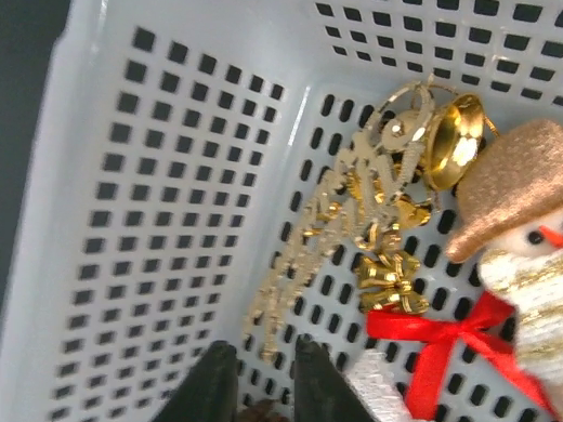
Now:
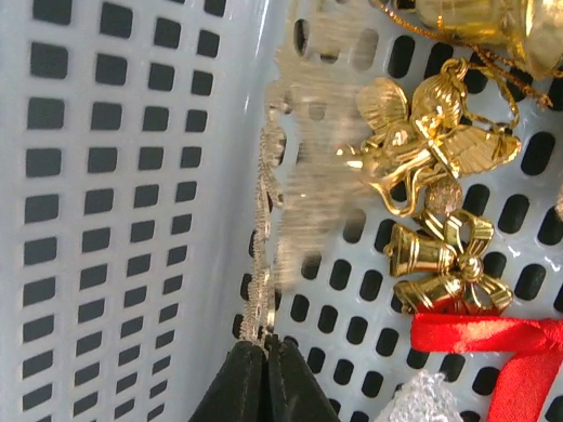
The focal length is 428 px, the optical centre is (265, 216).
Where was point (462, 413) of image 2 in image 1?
[397, 383]
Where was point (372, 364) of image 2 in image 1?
[343, 345]
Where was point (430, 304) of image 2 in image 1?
[380, 307]
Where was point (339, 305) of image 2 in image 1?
[325, 305]
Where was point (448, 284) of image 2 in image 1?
[391, 296]
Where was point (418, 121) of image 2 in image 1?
[377, 196]
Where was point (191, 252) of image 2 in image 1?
[234, 260]
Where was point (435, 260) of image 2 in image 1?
[385, 280]
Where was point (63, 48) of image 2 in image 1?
[192, 139]
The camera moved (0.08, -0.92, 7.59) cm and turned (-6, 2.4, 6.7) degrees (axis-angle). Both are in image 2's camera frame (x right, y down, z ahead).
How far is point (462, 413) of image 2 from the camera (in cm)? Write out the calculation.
In image 1: (397, 383)
Lens distortion: small
Without the rotation = (397, 383) rotated by (6, -2.4, -6.7) degrees = (389, 317)
Disparity in y = 317 − 413 = -96 px
Pixels from centre = 317 − 216 = 101 px
Depth = (focal length × move down − pixels from centre × move ahead) ÷ disparity = (428 × (-0.92) − 101 × 7.59) ÷ (-96) = (-393.76 − 766.59) ÷ (-96) = -1160.35 ÷ (-96) = 12.1 cm
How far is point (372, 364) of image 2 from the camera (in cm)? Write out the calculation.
In image 1: (343, 345)
Lens distortion: small
Without the rotation = (343, 345) rotated by (6, -2.4, -6.7) degrees = (334, 288)
Disparity in y = 288 − 364 = -76 px
Pixels from centre = 288 − 216 = 72 px
Depth = (focal length × move down − pixels from centre × move ahead) ÷ disparity = (428 × (-0.92) − 72 × 7.59) ÷ (-76) = (-393.76 − 546.48) ÷ (-76) = -940.24 ÷ (-76) = 12.4 cm
